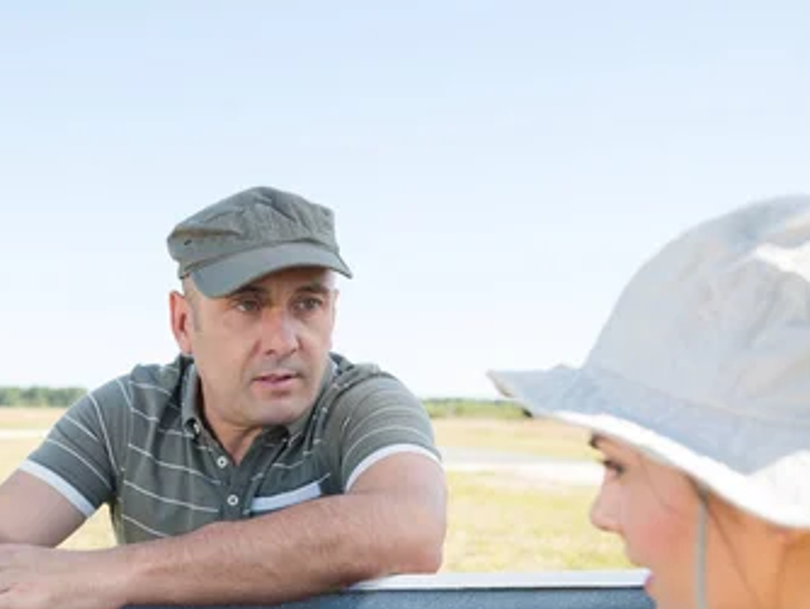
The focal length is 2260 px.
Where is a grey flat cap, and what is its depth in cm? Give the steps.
Position in the image: (253, 241)
Edges: (168, 251), (331, 229)
Size in pixels = √((331 − 168)² + (251 − 229)²) = 164 px
Actual size ≈ 20.4 cm
Distance from the camera = focal length × actual size / size in pixels = 2260 × 20.4 / 164 = 281.1 cm
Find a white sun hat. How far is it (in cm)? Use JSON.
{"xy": [767, 362], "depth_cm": 161.3}
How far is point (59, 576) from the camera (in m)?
2.442
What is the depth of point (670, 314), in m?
1.678
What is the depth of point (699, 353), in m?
1.649
